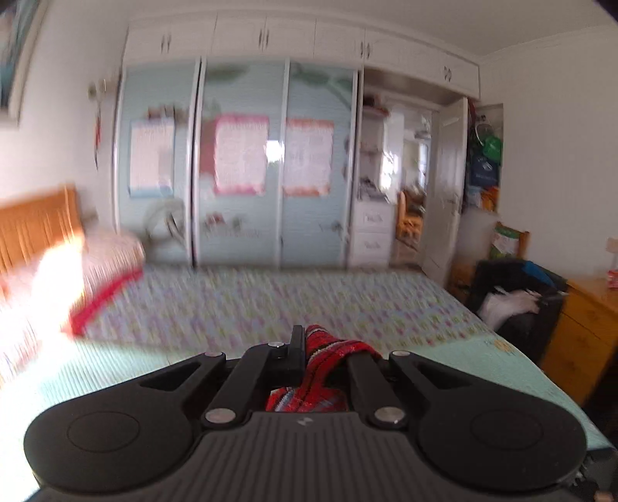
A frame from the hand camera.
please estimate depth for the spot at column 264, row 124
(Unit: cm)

The spot at column 264, row 124 sits about 194.0 cm away.

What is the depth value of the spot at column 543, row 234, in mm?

The spot at column 543, row 234 sits about 1557 mm away.

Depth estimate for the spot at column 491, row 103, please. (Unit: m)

Close to 1.883 m.

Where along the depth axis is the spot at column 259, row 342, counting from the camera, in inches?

Estimated at 36.5 in.

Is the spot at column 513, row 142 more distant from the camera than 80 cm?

yes

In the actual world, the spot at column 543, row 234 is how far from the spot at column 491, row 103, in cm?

Around 128.3 cm, point to point.

